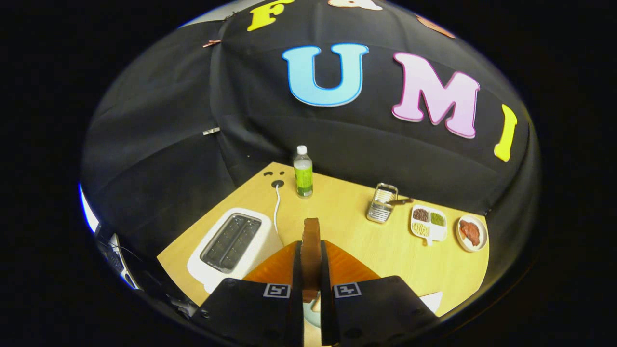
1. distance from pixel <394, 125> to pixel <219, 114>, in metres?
0.920 m
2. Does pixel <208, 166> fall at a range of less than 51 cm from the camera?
Nope
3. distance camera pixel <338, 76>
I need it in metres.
0.460 m
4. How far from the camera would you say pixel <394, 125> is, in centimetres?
50.1 cm
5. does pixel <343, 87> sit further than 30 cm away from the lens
Yep
